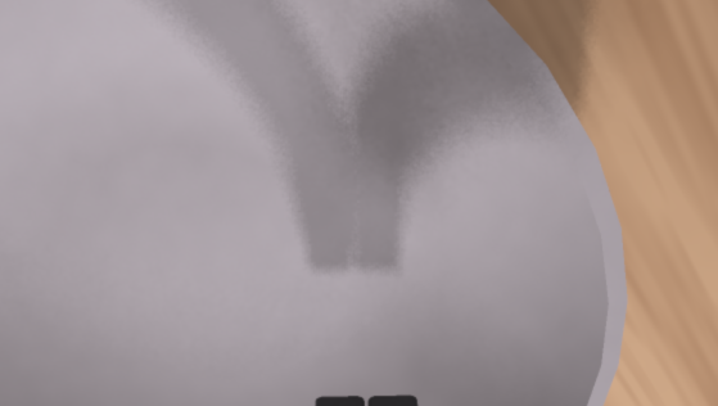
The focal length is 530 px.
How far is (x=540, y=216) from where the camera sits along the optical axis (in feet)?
0.296

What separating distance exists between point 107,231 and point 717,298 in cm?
14.6

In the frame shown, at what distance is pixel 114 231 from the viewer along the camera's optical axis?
115 mm

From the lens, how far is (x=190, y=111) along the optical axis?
0.339 ft

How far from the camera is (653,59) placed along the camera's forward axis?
0.341ft

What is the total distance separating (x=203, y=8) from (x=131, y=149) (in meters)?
0.036

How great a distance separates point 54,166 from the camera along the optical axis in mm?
108

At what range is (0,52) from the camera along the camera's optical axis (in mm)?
91

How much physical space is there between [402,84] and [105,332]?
9.5 centimetres

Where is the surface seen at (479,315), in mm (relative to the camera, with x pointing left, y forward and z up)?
(-26, 113, -24)

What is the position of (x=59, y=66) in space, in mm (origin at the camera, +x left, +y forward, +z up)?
(53, 95, 24)

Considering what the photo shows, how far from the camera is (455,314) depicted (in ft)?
0.383

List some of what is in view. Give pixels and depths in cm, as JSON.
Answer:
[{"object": "bowl", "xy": [185, 226], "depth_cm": 11.5}]

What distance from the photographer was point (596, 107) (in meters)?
0.108

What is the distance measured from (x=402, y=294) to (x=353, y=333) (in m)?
0.017
